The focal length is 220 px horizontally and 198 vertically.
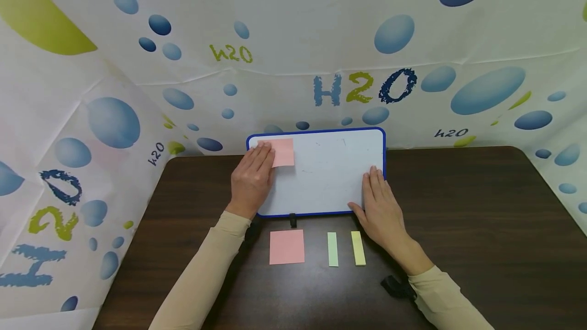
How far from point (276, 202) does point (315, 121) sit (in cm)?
23.0

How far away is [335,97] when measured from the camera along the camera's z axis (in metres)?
0.452

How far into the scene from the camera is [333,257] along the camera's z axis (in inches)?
18.24

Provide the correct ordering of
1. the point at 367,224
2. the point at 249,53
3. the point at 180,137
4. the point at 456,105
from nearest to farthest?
1. the point at 249,53
2. the point at 367,224
3. the point at 456,105
4. the point at 180,137

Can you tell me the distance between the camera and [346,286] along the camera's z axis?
433 millimetres

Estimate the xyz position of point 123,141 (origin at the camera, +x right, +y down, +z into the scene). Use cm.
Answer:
(-40.8, -5.8, 50.7)

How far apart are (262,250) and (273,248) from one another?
0.084 feet

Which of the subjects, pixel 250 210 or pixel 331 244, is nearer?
pixel 250 210

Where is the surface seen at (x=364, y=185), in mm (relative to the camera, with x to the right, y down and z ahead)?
(138, 50, 470)

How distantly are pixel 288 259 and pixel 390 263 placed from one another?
21.4 cm

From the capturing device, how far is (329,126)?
0.536 metres

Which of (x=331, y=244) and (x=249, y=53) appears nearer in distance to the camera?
(x=249, y=53)

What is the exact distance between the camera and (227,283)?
45.5 cm

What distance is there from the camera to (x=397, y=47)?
0.359 m

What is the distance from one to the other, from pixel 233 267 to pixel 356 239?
0.276 metres

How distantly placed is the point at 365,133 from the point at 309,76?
0.175 m

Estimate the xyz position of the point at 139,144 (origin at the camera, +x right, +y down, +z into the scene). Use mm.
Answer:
(-401, -55, 549)

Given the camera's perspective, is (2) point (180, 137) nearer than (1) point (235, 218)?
No

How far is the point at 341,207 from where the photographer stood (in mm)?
499

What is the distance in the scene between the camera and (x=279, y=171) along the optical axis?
0.483m

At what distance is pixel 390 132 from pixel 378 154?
0.588 feet

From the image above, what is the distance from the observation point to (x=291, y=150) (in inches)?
18.75

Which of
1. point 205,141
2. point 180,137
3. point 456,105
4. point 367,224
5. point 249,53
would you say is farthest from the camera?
point 180,137
